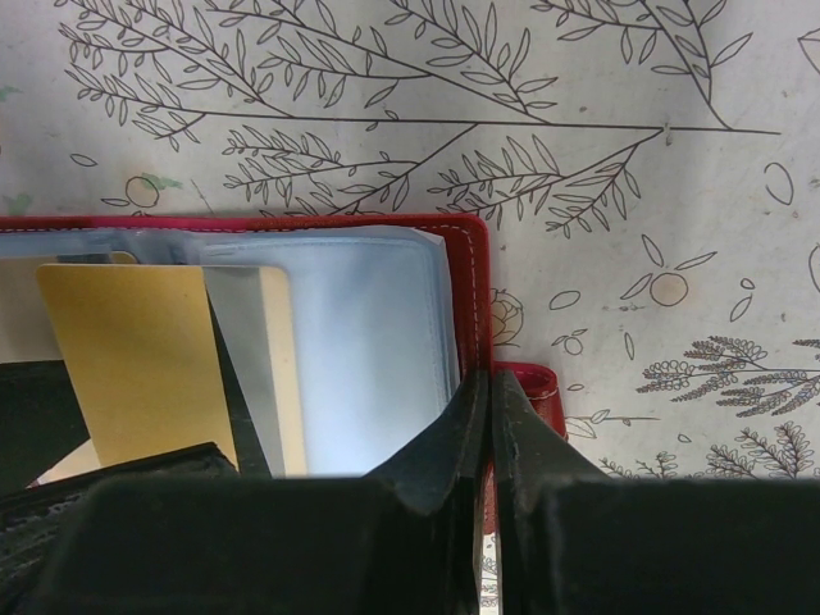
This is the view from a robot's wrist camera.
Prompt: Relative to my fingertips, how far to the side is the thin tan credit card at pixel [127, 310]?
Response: 8.9cm to the left

